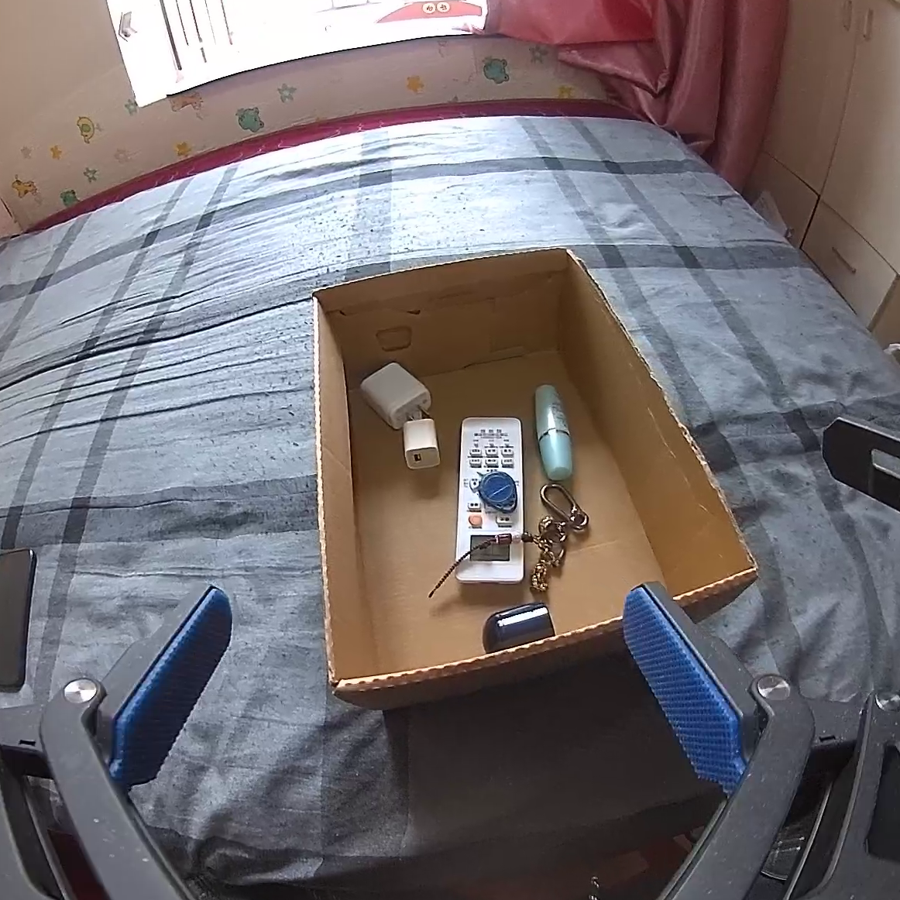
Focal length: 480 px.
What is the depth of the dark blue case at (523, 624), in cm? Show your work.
True size ≈ 4.4 cm
Edges: (482, 636), (551, 617)
Size in the image = √((551 - 482)² + (636 - 617)²) = 72 px
Depth = focal length · true size / size in the image = 480 · 4.4 / 72 = 29.3 cm
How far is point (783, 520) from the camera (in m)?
0.316
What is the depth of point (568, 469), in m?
0.355
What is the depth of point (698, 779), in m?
0.219
